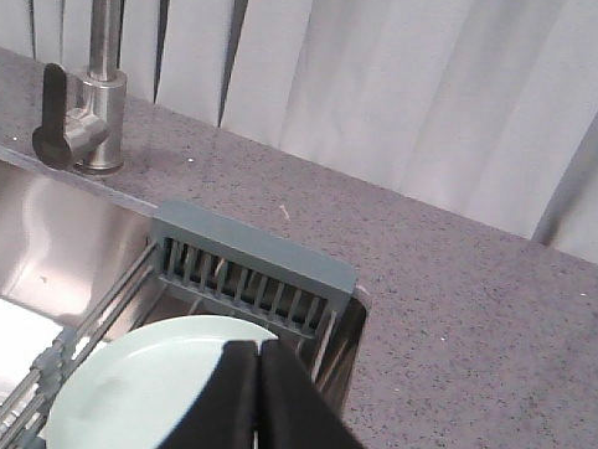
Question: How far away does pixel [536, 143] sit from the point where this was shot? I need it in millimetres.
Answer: I'd say 612 millimetres.

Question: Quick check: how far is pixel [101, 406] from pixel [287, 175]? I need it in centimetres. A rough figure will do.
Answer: Roughly 31 centimetres.

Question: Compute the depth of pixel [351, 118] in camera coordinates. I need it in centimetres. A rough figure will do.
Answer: It's roughly 66 centimetres from the lens.

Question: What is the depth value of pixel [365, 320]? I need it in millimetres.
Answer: That's 519 millimetres.

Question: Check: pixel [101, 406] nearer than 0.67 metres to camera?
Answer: yes

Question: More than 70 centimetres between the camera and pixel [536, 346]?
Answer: no

